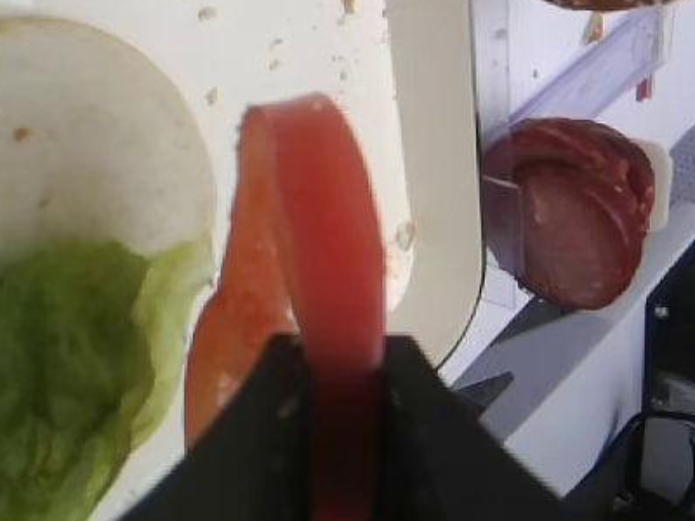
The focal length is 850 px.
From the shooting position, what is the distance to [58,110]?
0.531 ft

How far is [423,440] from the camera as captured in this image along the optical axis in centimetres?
8.8

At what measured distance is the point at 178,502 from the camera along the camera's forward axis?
0.077m

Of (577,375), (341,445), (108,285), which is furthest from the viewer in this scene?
(577,375)

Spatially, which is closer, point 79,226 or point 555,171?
point 79,226

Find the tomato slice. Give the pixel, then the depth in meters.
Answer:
(320, 223), 0.107 meters

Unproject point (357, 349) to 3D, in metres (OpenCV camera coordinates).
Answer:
(0.001, 0.011, 0.107)

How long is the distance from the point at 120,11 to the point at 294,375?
109 mm

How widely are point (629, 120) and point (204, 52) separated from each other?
283 millimetres

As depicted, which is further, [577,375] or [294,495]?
[577,375]

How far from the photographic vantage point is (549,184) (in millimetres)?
278

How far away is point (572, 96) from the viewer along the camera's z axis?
355 millimetres

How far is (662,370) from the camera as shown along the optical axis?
1.587 ft

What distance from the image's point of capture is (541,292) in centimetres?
30.6

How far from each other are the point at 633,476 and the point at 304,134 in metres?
0.515

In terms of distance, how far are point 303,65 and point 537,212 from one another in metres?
0.102

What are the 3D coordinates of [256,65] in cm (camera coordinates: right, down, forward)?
(-2.3, -5.0, 21.4)

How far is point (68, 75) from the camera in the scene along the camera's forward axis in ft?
0.529
